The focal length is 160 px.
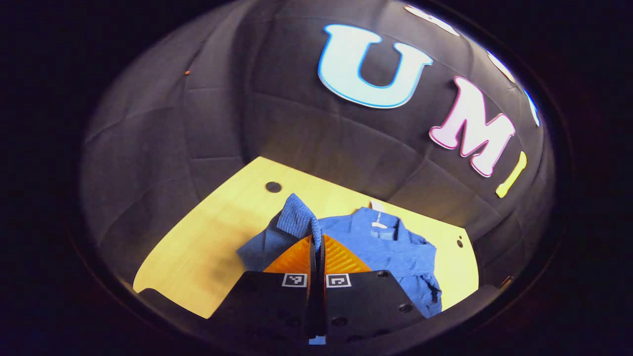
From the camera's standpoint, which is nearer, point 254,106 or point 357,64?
point 357,64

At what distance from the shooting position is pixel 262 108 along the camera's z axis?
18.10 inches

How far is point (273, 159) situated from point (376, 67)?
0.52 meters

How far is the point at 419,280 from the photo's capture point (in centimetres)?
26.7

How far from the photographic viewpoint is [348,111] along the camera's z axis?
1.321 ft

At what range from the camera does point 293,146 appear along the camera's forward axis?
0.53 metres

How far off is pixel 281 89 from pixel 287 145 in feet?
0.73

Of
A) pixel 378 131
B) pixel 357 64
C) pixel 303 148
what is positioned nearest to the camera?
pixel 357 64

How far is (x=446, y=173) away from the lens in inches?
16.36

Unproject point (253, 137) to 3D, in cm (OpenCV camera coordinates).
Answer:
(-23.9, -19.3, 55.1)

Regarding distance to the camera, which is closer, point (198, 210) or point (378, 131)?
point (198, 210)

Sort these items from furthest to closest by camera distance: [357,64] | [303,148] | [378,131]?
[303,148] → [378,131] → [357,64]

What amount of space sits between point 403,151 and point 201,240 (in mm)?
614

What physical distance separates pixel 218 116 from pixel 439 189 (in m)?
0.91

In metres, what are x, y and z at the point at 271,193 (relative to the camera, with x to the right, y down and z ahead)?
(-0.139, 0.042, 0.470)

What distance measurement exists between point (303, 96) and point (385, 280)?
49.1 cm

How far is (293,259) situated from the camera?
0.326ft

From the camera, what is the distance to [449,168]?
40.2cm

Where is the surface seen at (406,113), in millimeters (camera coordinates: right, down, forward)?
(253, -215, 353)

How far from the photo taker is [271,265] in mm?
90

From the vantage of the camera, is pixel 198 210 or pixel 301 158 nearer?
pixel 198 210

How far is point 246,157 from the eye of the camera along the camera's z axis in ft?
2.09

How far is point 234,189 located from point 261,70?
44.4 centimetres
